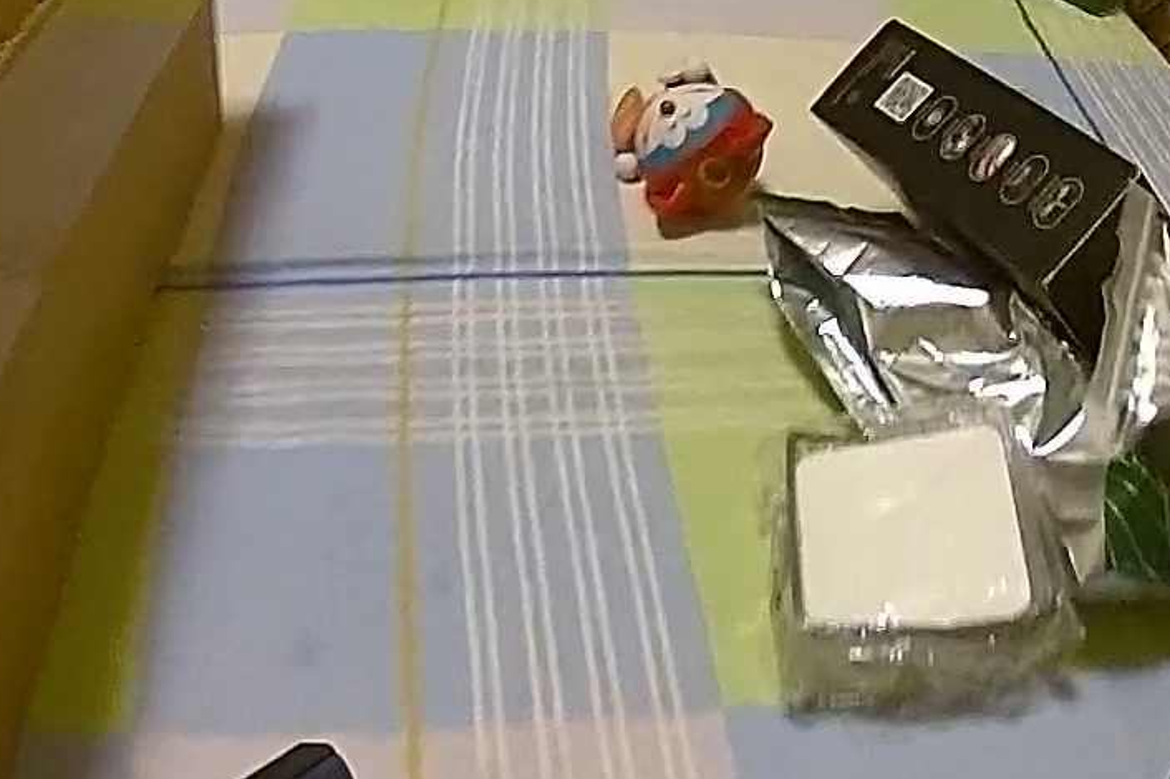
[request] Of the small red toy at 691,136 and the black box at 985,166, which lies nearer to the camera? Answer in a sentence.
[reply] The nearer to the camera, of the small red toy at 691,136 and the black box at 985,166, is the black box.
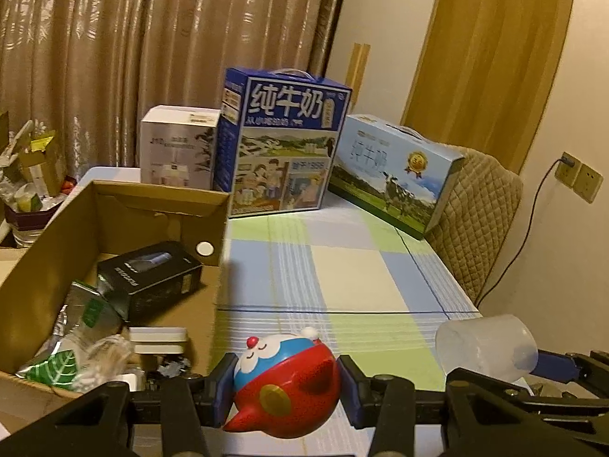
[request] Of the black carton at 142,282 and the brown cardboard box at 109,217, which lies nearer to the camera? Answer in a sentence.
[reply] The nearer to the camera, of the black carton at 142,282 and the brown cardboard box at 109,217, is the black carton.
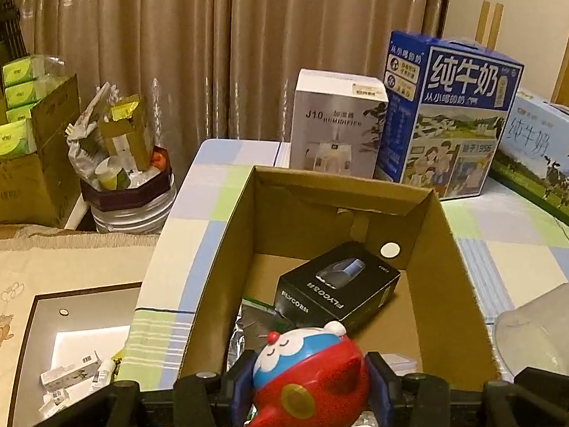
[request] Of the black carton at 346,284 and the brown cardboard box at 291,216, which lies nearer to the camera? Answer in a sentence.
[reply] The nearer to the camera, of the black carton at 346,284 and the brown cardboard box at 291,216, is the black carton.
